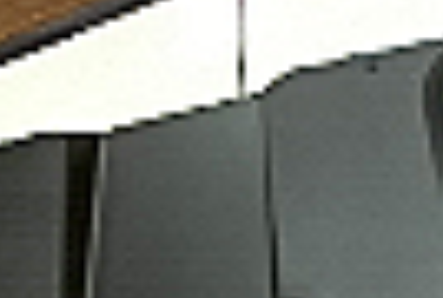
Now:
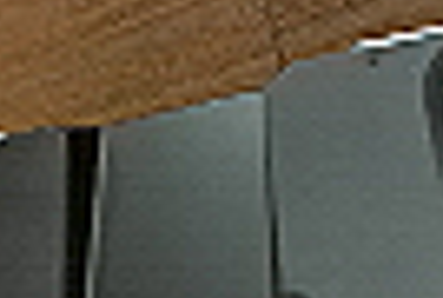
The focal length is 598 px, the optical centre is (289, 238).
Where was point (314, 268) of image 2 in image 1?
[313, 275]
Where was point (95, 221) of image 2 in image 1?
[95, 228]
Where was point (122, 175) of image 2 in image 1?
[121, 181]
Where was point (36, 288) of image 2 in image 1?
[36, 294]
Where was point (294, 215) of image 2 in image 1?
[294, 222]
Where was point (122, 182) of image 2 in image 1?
[121, 188]
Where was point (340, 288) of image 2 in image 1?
[340, 295]
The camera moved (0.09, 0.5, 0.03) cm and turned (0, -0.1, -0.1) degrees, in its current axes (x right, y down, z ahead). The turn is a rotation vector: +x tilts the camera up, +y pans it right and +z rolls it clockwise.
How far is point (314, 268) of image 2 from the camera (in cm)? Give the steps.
Same point in image 1: (313, 275)
Lens distortion: small
With the camera's turn undone = (313, 275) rotated by (0, 0.1, 0.1) degrees = (314, 275)
Shift in y = 275 - 268 = 7 px, too small to triangulate
Estimated depth ≈ 43.3 cm
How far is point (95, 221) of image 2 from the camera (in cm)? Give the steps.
Same point in image 1: (95, 228)
Lens distortion: small
With the camera's turn undone = (95, 228) rotated by (0, 0.1, 0.1) degrees = (96, 228)
Shift in y = 228 - 221 = 7 px, too small to triangulate
Estimated depth ≈ 54.3 cm
